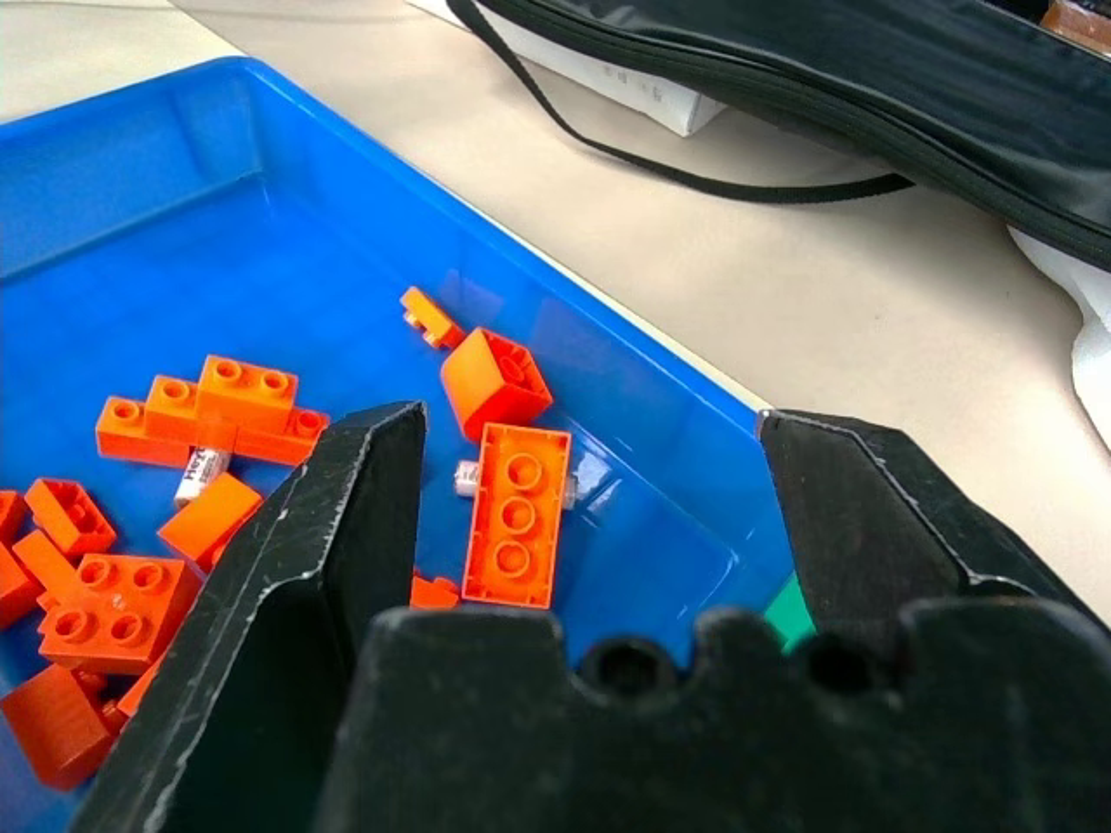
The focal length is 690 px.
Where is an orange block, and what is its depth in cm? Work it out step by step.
Position in the image: (523, 464)
Edges: (474, 510), (560, 522)
Span in pixels = √((560 - 474)² + (522 - 510)²) = 87 px
True span ≈ 2.8 cm
Depth = focal length × true span / span in pixels = 690 × 2.8 / 87 = 22.2 cm
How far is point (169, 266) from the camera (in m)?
0.30
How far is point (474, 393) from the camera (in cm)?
24.2
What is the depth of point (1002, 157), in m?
0.25
